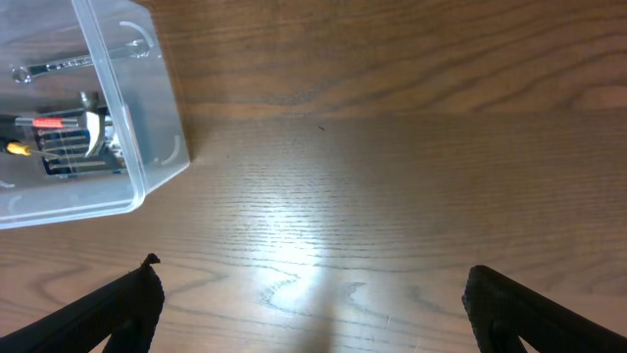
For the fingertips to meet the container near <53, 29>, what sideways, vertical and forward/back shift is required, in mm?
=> left: 268mm, up: 73mm, forward: 285mm
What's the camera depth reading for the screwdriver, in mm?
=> 366mm
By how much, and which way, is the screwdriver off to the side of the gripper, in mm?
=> left: 342mm
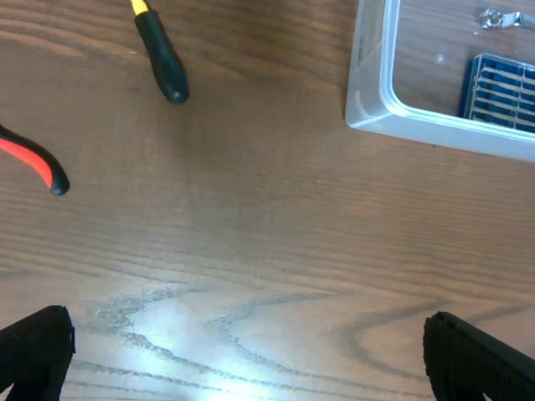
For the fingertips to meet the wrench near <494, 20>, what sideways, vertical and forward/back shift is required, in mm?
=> right: 233mm, up: 78mm, forward: 314mm
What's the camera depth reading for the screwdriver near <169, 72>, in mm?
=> 294mm
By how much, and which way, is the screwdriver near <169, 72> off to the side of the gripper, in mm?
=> left: 65mm
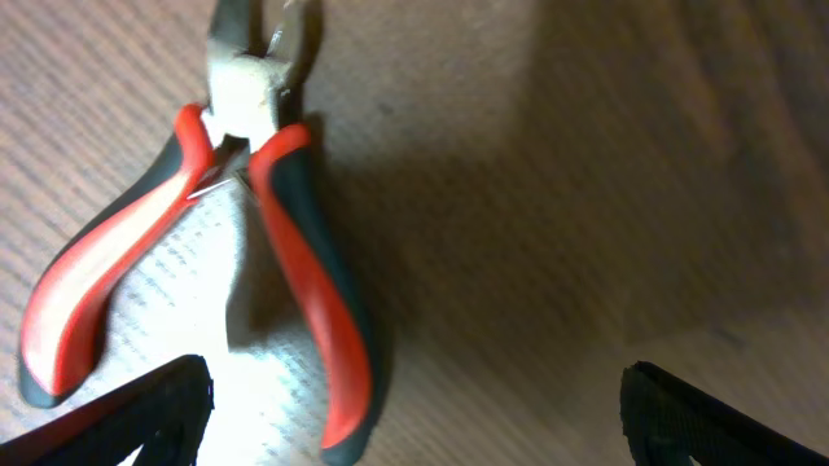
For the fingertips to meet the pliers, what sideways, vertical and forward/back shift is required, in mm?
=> left: 30mm, up: 63mm, forward: 14mm
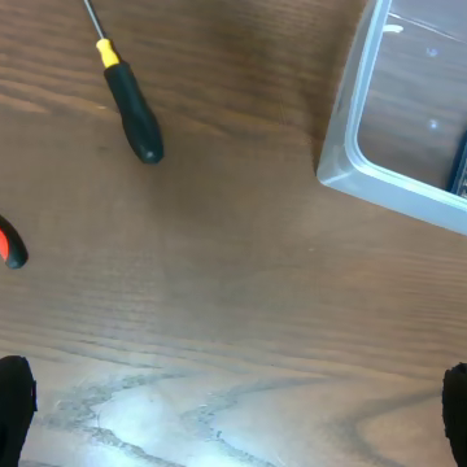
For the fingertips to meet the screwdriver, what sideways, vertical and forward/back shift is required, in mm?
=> left: 73mm, up: 9mm, forward: 241mm
